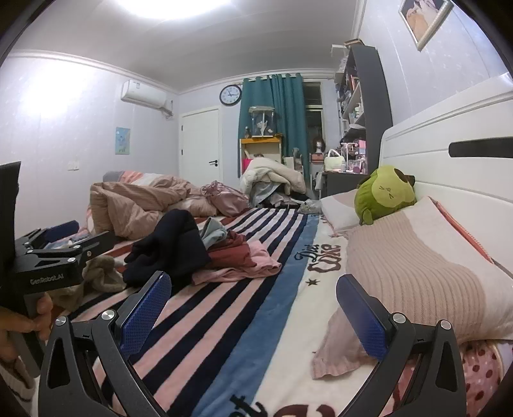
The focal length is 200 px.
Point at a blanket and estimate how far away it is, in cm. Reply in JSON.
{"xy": [264, 170], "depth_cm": 189.1}
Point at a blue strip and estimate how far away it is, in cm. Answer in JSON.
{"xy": [241, 375], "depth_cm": 22.1}
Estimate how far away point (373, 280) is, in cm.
29.3
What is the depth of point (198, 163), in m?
3.434
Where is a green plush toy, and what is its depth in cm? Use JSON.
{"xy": [387, 191], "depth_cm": 63.6}
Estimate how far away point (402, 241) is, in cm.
44.2
